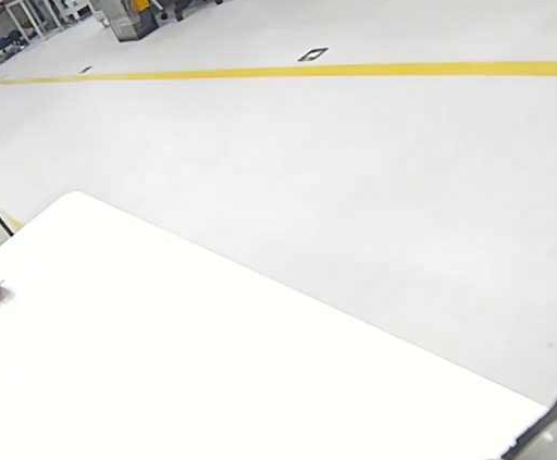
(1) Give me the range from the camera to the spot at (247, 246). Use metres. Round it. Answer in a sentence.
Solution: From where the picture was taken, the spot at (247, 246) is about 1.7 m away.
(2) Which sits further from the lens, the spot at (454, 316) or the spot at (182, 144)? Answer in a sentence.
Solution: Between the spot at (182, 144) and the spot at (454, 316), the greater distance from the camera belongs to the spot at (182, 144).
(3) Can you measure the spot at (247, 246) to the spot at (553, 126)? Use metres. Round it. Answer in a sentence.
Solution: distance from the spot at (247, 246) to the spot at (553, 126) is roughly 1.0 m
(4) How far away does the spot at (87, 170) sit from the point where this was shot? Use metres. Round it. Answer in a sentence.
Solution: From where the picture was taken, the spot at (87, 170) is about 2.6 m away.
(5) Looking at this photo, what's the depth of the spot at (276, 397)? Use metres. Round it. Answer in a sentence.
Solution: The spot at (276, 397) lies at roughly 0.4 m from the camera.
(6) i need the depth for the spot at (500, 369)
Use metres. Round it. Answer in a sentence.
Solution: From where the picture was taken, the spot at (500, 369) is about 1.0 m away.
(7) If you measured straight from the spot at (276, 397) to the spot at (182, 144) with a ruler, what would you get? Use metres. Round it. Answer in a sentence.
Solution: The spot at (276, 397) and the spot at (182, 144) sit about 2.2 m from each other.
